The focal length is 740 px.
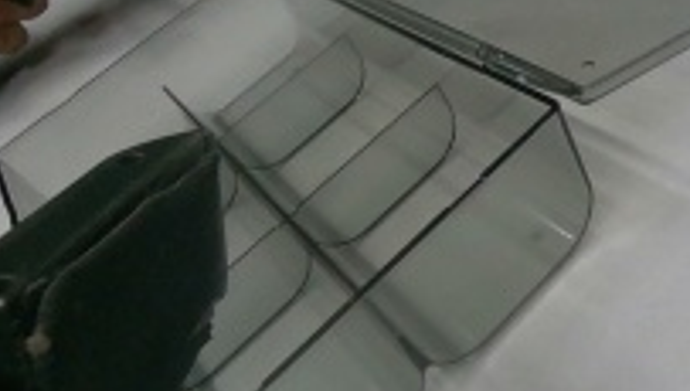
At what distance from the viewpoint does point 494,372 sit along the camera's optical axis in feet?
0.589

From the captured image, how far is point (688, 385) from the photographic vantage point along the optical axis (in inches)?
6.00

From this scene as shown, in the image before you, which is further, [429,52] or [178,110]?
[178,110]

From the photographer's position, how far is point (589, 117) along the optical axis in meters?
0.215

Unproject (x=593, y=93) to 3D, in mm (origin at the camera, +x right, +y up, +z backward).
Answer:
(58, 24, -166)

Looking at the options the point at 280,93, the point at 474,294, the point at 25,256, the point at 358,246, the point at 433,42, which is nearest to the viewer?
the point at 25,256

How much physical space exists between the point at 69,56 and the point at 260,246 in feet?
0.842

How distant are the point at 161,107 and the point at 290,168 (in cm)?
7.0

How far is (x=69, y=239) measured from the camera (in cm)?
6.7

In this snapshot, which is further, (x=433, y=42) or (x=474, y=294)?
(x=433, y=42)

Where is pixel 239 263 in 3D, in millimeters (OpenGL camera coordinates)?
(-32, -21, -253)

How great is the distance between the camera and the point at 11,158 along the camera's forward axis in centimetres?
29.1

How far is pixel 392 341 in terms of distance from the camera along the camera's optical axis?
16.8 cm

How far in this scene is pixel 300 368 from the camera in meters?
0.155

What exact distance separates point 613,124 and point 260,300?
0.119 meters

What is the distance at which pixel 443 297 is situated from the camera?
0.170m
